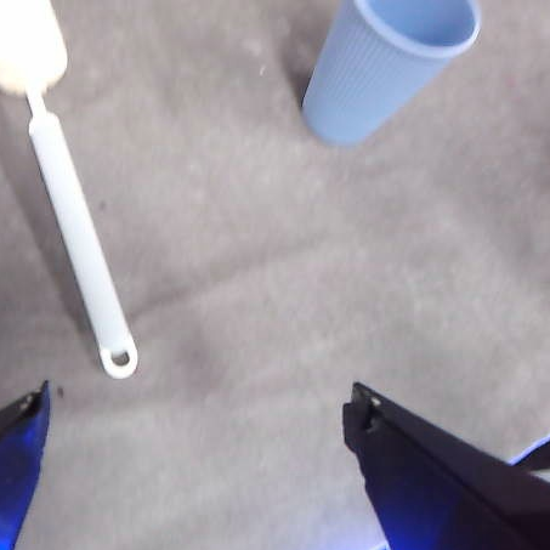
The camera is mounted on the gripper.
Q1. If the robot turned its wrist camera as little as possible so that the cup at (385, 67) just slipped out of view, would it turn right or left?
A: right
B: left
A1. B

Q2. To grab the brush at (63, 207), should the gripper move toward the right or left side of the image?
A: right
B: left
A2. B

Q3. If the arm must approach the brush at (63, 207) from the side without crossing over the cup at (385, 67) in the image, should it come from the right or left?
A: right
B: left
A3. B

